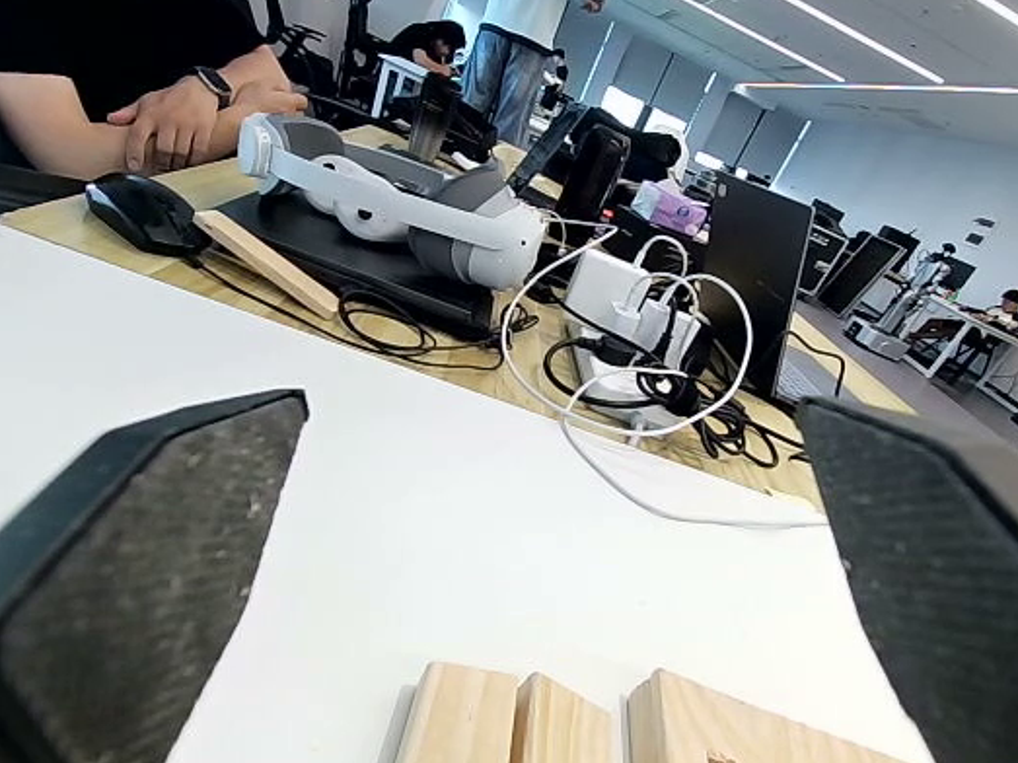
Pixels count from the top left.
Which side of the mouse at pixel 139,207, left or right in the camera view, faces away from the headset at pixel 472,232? left
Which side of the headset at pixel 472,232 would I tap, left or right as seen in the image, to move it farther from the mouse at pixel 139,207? left
